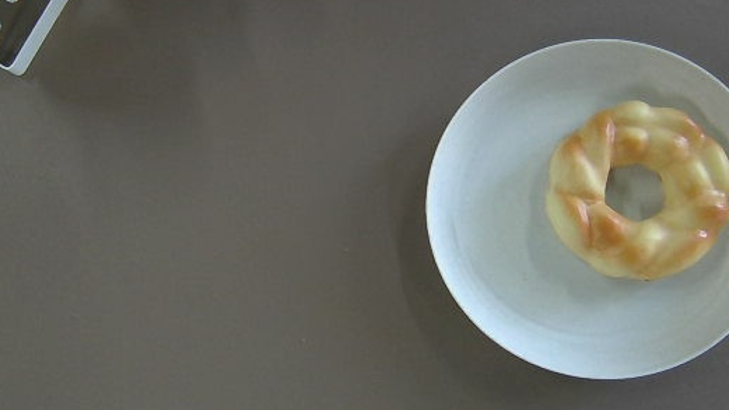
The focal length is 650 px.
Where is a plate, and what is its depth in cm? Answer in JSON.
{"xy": [572, 321], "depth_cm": 39.5}
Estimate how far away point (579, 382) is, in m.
0.398
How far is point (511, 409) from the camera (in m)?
0.400
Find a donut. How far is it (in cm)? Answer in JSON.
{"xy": [659, 139], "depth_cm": 37.9}
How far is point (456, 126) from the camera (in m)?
0.401
